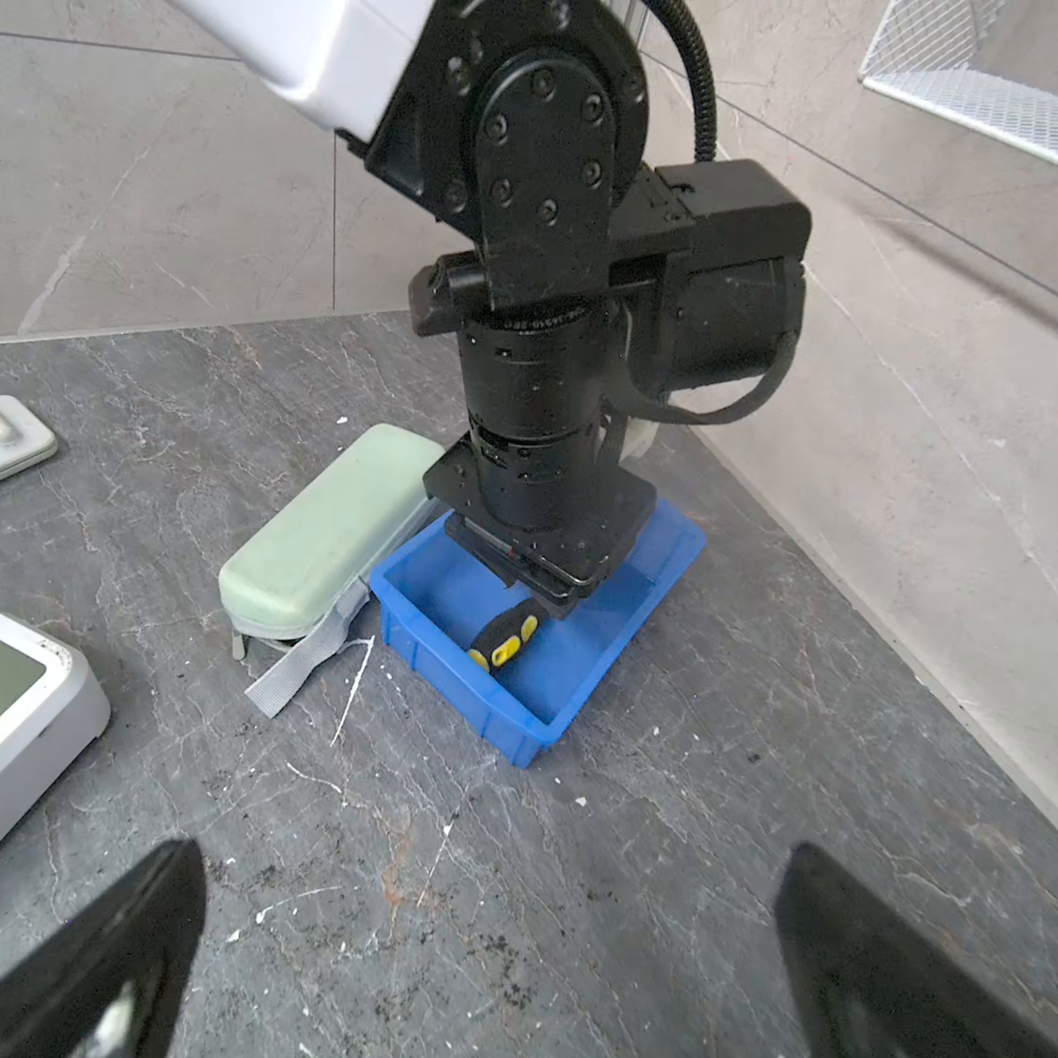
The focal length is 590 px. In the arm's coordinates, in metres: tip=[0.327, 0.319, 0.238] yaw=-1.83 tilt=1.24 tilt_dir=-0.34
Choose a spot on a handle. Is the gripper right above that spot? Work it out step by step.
Handle: at (504, 637)
Where the gripper would land: (376, 1028)
Gap right in the picture ≈ 0.049 m
Gap up in the picture ≈ 0.169 m
Picture right, in the arm's axes = (cos(yaw), sin(yaw)) = (cos(-1.83), sin(-1.83)) = (-0.256, -0.967)
Picture up, in the arm's axes = (-sin(yaw), cos(yaw)) = (0.967, -0.256)
Move = gap right × picture right + gap up × picture up = 0.049 × (-0.256, -0.967) + 0.169 × (0.967, -0.256) = (0.151, -0.091) m
Goal = tip + move = (0.327, 0.319) + (0.151, -0.091) = (0.478, 0.228) m
Distance to move = √(0.151² + (-0.091)²) = 0.176 m
Lined up (within 0.02 m)? 0.176 ≥ 0.02, so no
